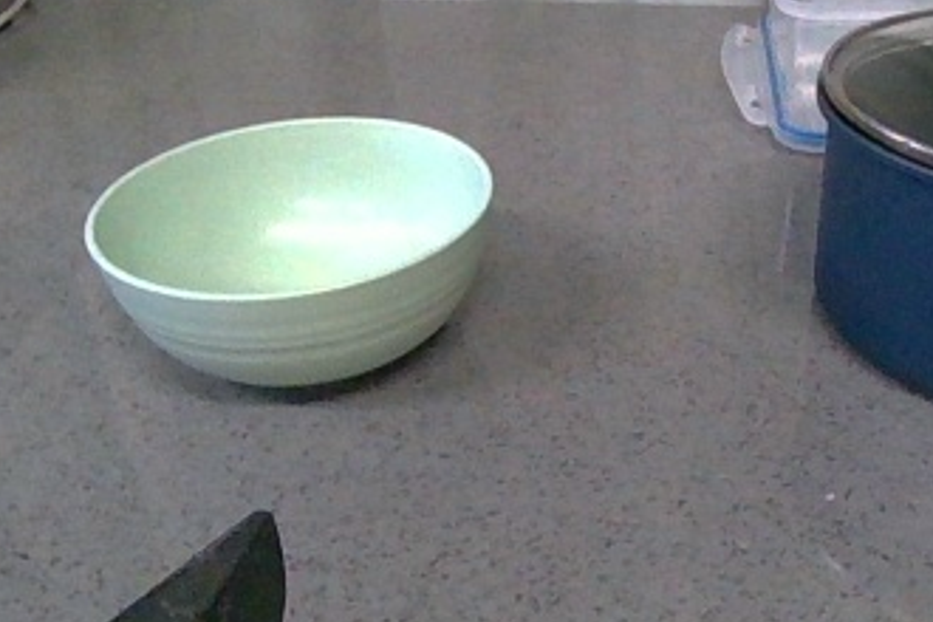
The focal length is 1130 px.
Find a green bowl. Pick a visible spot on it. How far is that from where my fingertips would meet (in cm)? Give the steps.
Where the fingertips would meet: at (723, 543), depth ≈ 10.0 cm
Green bowl: at (278, 250), depth ≈ 43.4 cm
Ahead = object depth - fingertip depth = 43.4 - 10.0 = 33.4 cm
Right of the fingertips ≈ -14.6 cm
Down from the fingertips ≈ -3.8 cm
Straight-line distance = √(ahead² + right² + down²) = √(33.4² + (-14.6)² + (-3.8)²) = 36.6 cm
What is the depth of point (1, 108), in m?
0.611
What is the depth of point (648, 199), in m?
0.511
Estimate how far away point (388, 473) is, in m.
0.348
